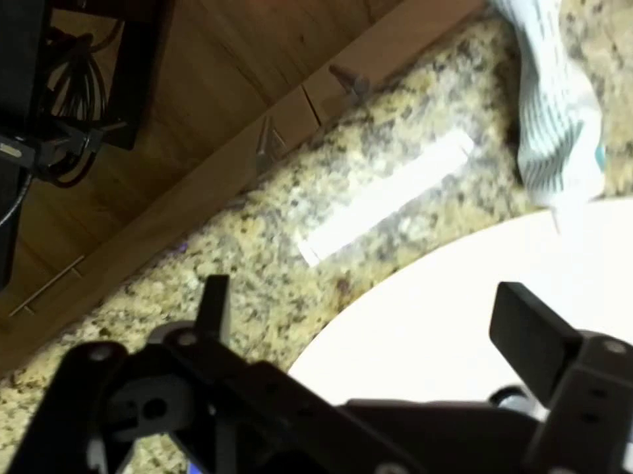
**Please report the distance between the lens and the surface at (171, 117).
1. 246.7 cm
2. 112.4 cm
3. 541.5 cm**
2

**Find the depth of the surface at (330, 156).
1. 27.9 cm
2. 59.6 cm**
1

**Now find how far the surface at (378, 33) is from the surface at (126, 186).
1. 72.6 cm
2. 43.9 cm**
1

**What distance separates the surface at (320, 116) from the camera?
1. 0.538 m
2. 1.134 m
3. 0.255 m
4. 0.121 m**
1

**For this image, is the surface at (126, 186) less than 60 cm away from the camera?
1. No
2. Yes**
1

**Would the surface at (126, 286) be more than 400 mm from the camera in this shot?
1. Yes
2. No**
2

